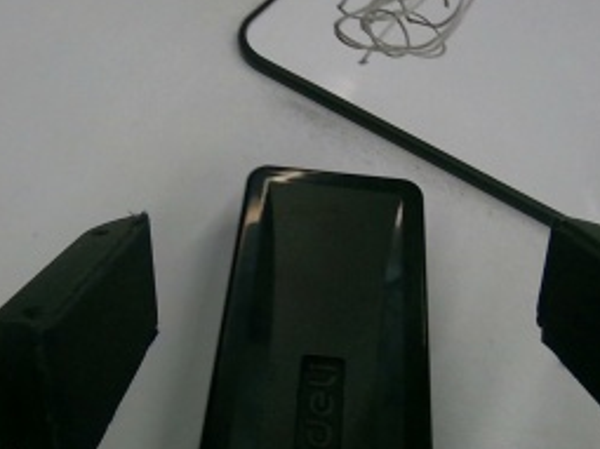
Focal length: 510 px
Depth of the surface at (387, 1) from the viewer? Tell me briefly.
The distance between the lens and the surface at (387, 1) is 0.219 m.
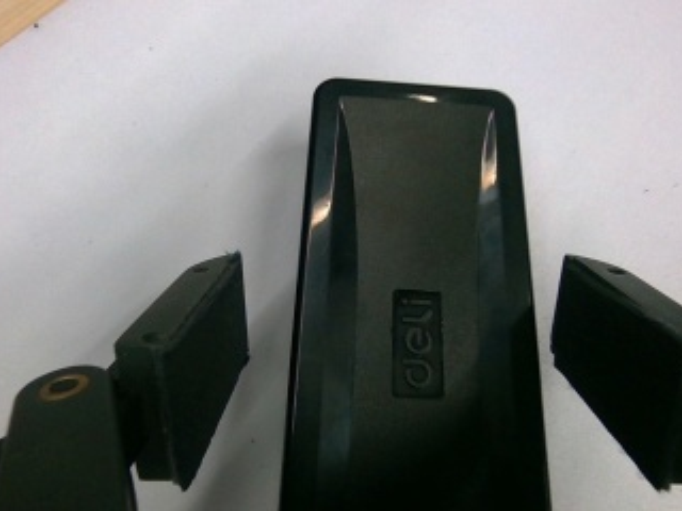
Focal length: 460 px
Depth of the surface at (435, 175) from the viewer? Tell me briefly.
The distance between the lens and the surface at (435, 175) is 0.102 m.
